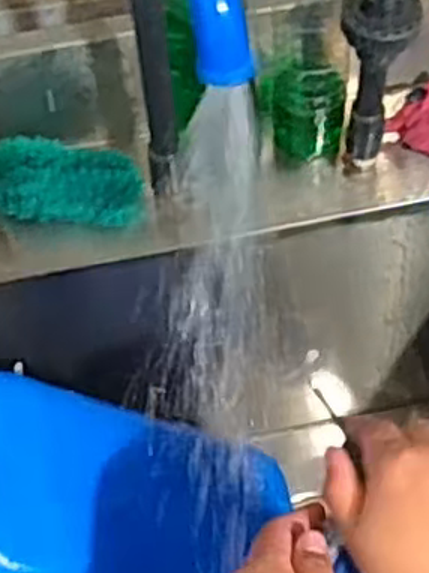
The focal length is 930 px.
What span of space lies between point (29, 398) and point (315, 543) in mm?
231

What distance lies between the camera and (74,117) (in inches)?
28.97

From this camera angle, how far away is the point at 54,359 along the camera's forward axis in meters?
0.760

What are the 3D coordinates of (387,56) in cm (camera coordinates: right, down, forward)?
(11.5, -15.0, 62.6)

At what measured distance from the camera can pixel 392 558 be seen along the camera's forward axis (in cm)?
40.4

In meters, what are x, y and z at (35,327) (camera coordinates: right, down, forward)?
(-0.144, 0.035, 0.754)

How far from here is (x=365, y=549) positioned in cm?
41.4

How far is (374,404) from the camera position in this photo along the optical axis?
3.313ft

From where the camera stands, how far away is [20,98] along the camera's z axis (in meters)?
0.714

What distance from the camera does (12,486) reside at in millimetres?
540

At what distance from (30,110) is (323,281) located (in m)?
0.448

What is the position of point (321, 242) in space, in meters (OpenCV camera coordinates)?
(0.121, -0.048, 1.049)

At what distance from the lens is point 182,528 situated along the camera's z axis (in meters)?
0.586

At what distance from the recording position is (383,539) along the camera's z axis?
410 mm
